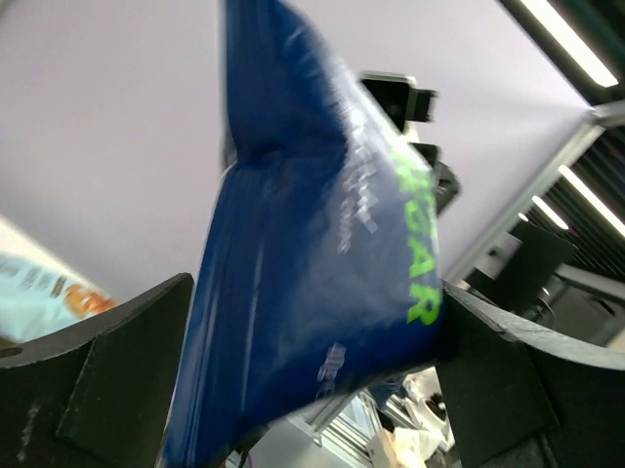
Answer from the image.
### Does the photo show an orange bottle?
no

### Give a pixel on any bag, and its distance along the optical axis in cm. Answer missing if you can't see it.
312,244, 8.9 cm

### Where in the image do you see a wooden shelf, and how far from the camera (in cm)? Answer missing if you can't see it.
missing

### Find the distance between pixel 513,366 and the camera. [cm] Tell me briefly.
8.4 cm, roughly.

